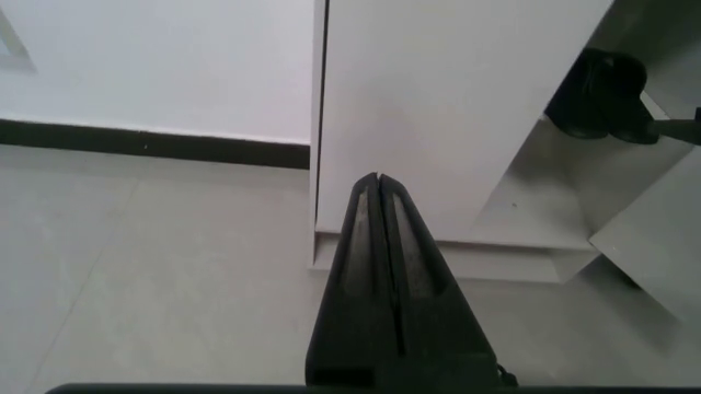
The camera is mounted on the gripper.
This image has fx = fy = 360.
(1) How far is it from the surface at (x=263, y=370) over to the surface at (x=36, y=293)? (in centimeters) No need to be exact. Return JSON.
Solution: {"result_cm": 37}
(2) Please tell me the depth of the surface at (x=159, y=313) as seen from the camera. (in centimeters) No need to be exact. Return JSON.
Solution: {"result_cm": 53}
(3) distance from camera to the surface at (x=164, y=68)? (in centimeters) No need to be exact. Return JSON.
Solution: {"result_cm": 58}
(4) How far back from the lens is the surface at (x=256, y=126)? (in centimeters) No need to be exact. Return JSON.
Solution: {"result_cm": 66}
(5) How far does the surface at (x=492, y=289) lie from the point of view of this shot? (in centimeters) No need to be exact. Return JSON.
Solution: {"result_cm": 63}
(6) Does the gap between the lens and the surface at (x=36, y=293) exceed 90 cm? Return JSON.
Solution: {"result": false}
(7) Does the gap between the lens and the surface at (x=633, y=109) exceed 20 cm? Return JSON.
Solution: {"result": true}
